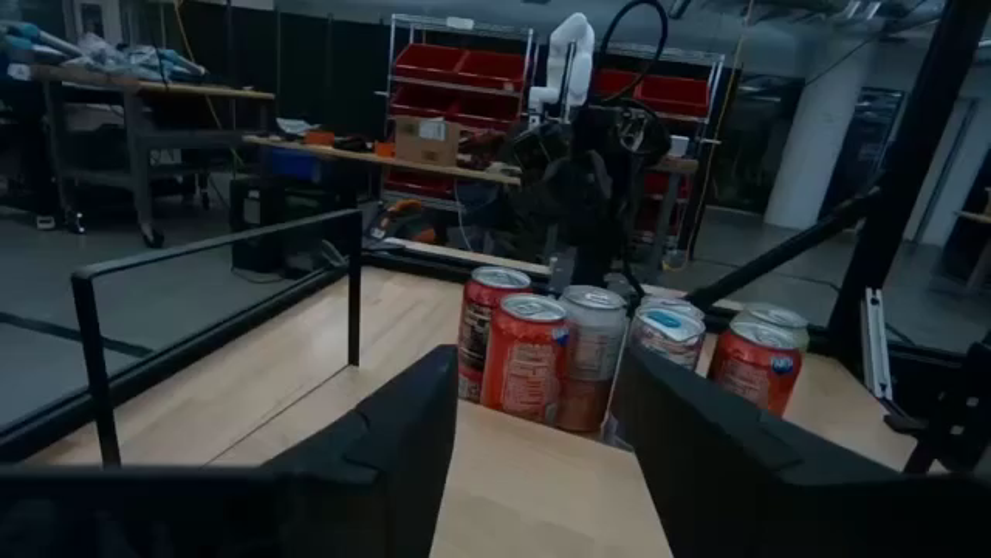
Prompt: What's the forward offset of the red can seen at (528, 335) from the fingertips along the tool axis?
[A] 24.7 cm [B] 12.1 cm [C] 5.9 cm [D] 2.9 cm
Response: A

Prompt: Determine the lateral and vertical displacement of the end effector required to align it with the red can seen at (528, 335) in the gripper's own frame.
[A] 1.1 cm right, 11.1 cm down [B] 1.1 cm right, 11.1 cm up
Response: A

